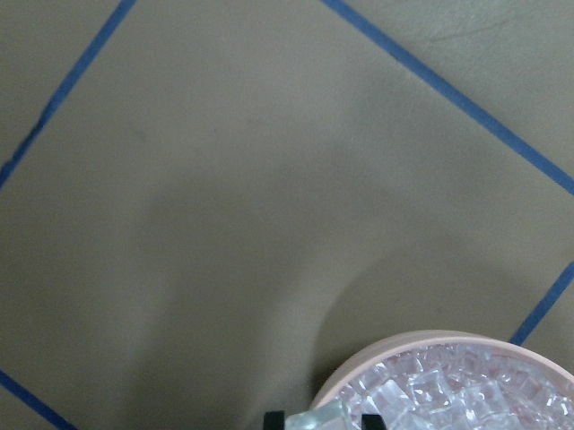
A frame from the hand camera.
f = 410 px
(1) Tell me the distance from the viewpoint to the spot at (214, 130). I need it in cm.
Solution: Roughly 32.5cm.
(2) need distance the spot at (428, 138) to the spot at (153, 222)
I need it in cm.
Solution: Roughly 22.5cm.
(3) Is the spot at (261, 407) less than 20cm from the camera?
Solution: Nope.
